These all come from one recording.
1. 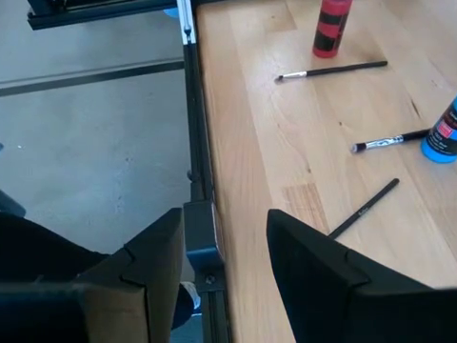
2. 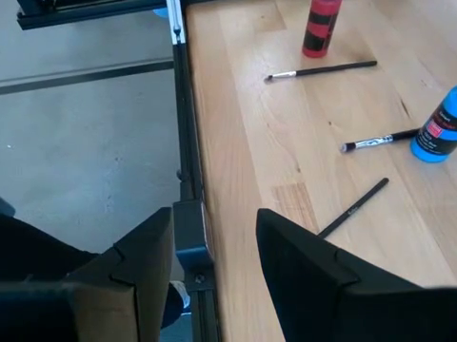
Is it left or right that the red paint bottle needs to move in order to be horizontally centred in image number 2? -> Left.
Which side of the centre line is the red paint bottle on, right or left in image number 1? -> Right.
